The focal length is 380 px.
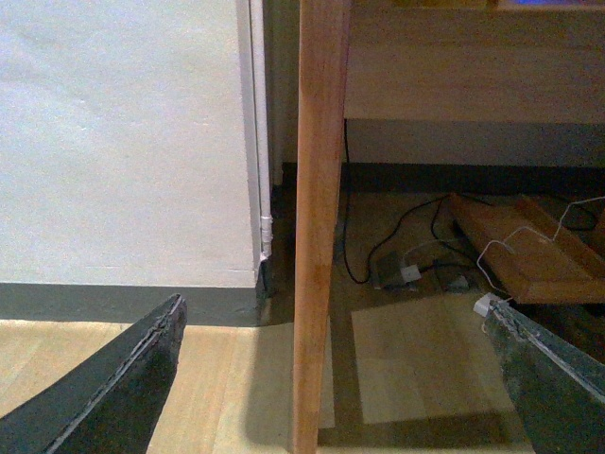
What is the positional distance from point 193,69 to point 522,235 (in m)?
0.84

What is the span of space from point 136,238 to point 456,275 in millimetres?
829

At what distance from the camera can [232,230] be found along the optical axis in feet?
2.35

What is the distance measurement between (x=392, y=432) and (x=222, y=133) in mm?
581

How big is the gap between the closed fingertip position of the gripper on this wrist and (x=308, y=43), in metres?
0.22

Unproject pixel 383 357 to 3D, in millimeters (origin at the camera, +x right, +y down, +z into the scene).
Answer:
(171, 262, 791)

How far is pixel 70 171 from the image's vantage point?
2.113ft

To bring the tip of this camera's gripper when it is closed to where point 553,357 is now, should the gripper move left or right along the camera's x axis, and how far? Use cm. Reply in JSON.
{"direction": "right", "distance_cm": 4.3}

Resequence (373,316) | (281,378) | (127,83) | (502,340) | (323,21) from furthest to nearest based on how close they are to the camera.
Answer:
(373,316), (281,378), (127,83), (323,21), (502,340)

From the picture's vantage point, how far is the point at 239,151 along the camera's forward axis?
2.093 feet

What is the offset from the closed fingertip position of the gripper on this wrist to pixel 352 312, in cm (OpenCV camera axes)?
(11.2, 17.3, 81.2)

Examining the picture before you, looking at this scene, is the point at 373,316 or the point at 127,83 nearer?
the point at 127,83

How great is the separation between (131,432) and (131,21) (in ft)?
1.97

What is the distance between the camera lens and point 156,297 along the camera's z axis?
2.577 ft

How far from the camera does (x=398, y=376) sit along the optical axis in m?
0.74

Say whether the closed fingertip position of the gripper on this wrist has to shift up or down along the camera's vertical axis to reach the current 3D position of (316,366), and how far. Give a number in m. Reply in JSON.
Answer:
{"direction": "down", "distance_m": 0.148}

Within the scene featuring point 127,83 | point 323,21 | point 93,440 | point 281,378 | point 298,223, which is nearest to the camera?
point 93,440

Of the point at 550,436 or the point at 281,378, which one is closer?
the point at 550,436

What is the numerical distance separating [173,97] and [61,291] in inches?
19.12

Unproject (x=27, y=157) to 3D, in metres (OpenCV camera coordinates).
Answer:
(-0.462, -0.126, 0.630)

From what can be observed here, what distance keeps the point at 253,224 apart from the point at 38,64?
0.42 m

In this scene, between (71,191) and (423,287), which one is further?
(423,287)

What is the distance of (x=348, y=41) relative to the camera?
265 millimetres

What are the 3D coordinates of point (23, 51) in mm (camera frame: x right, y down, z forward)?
(-407, -263, 546)

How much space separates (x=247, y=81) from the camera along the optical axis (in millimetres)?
600

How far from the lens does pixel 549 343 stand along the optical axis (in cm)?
8.1

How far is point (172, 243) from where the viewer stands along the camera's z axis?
72.5 cm
